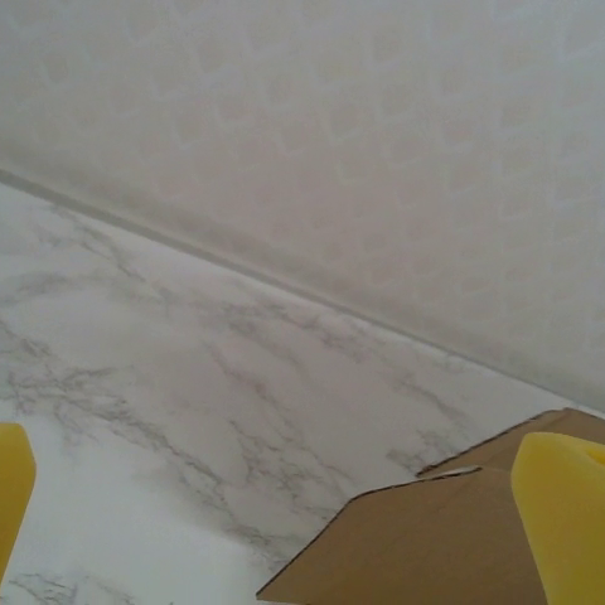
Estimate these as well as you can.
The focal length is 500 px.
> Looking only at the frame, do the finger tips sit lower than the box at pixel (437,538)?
No.
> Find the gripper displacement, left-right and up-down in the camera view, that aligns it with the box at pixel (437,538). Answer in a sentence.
The sideways and vertical offset from the gripper's axis to the box at pixel (437,538) is 7.7 cm to the right and 13.7 cm down.
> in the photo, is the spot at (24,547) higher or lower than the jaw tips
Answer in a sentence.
The spot at (24,547) is lower in the photo.
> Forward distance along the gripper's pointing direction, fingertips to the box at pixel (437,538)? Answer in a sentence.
Looking down the gripper's axis, the fingertips are behind the box at pixel (437,538) by 7.8 cm.
